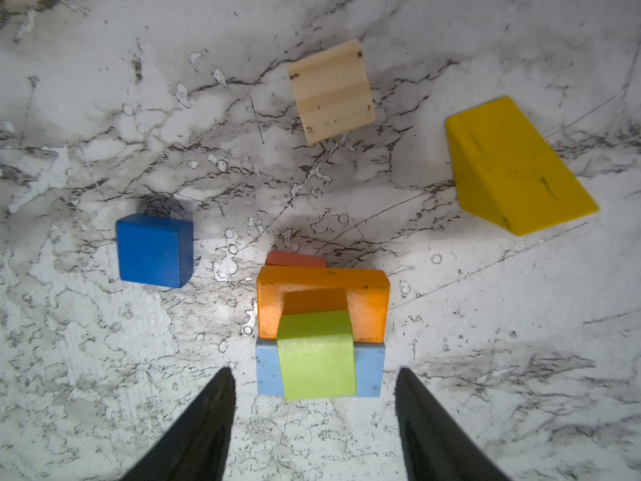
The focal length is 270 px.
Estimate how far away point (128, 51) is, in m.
0.117
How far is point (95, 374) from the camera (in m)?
0.168
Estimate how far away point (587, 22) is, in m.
0.111
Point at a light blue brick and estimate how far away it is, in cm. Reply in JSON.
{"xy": [370, 371], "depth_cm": 12.7}
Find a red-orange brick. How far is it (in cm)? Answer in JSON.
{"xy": [295, 257], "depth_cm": 13.6}
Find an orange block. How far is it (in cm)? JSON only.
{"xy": [368, 300], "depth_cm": 11.7}
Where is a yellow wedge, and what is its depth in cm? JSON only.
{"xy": [517, 166], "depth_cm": 10.4}
